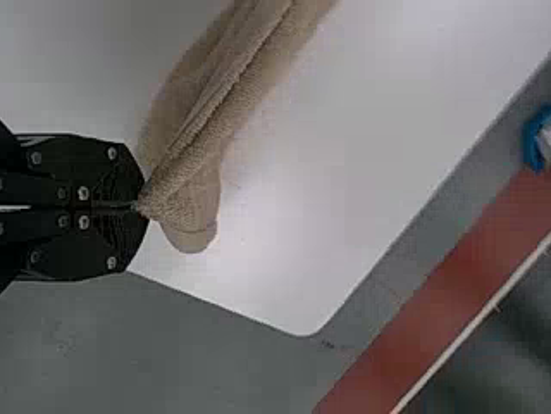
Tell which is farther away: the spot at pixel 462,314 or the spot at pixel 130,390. spot at pixel 462,314
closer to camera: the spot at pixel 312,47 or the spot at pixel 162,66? spot at pixel 162,66
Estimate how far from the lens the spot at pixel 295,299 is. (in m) 0.51
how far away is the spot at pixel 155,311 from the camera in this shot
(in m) 1.42
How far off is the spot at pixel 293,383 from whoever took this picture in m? 2.03
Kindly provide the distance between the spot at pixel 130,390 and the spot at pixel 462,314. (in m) 2.12
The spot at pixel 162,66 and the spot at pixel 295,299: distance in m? 0.34
